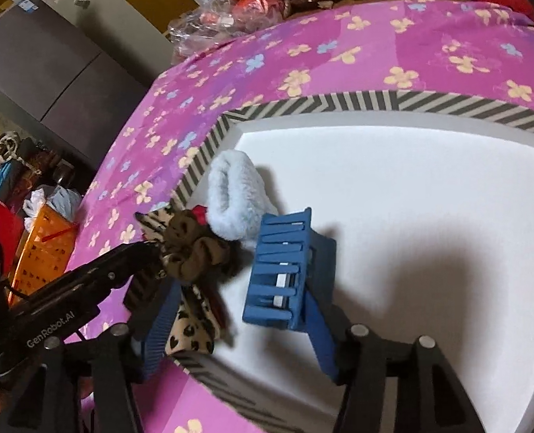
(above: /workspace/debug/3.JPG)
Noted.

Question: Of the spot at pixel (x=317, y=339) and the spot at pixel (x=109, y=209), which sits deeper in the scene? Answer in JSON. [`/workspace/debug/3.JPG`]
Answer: {"estimate": "spot at pixel (x=109, y=209)"}

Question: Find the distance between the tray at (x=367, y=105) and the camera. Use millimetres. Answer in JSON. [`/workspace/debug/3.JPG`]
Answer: {"estimate_mm": 170}

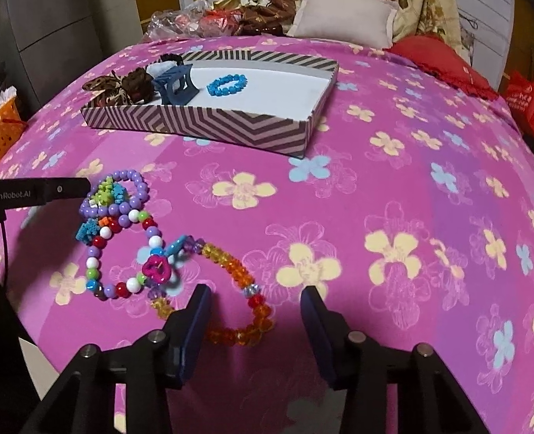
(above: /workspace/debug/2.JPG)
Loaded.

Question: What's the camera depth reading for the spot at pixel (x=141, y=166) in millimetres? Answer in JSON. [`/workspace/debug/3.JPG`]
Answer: {"estimate_mm": 410}

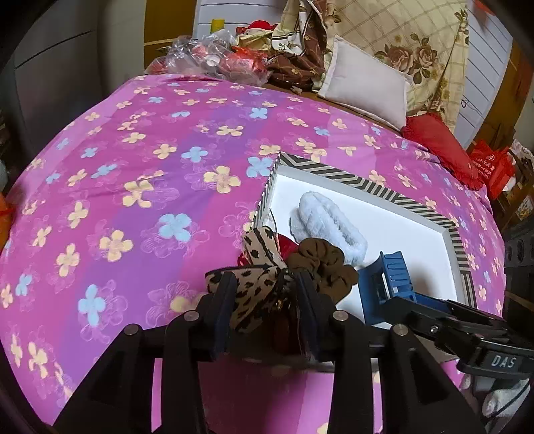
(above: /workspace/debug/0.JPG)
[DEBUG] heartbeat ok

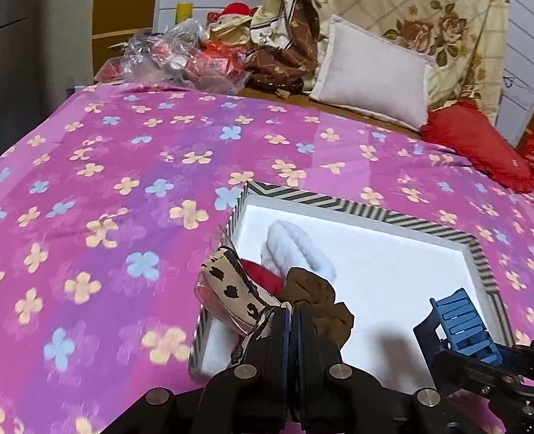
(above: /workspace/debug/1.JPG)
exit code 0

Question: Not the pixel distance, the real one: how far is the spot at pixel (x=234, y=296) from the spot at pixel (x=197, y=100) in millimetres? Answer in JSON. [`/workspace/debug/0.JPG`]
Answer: {"estimate_mm": 468}

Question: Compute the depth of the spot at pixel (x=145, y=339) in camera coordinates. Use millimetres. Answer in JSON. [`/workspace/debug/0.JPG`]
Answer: {"estimate_mm": 64}

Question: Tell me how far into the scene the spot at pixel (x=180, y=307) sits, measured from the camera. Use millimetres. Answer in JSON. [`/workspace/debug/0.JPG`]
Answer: {"estimate_mm": 156}

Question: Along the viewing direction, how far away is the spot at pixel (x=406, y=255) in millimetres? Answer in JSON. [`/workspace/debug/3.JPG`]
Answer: {"estimate_mm": 131}

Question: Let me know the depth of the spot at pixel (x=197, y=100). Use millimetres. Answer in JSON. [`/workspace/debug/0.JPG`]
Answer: {"estimate_mm": 403}

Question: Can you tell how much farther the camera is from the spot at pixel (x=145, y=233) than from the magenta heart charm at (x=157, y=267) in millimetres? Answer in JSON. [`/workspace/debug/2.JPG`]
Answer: {"estimate_mm": 30}

